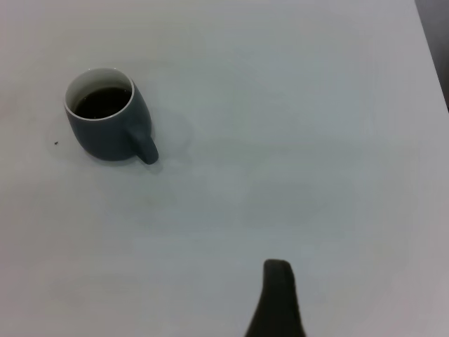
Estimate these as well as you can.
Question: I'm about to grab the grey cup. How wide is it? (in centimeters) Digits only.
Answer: 9.8

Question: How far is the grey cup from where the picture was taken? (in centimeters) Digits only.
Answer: 48.5

